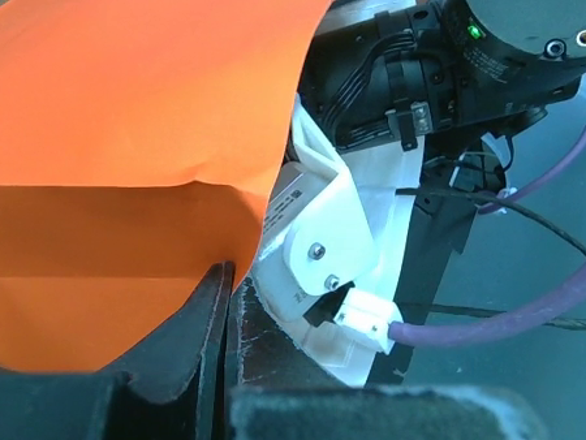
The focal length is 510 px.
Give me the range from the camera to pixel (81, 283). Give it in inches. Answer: 6.5 in
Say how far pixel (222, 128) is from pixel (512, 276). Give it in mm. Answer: 484 mm
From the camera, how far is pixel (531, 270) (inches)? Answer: 21.7 in
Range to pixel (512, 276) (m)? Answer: 0.537 m
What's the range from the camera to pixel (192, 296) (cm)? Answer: 11.5 cm
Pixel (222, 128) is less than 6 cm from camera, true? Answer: no
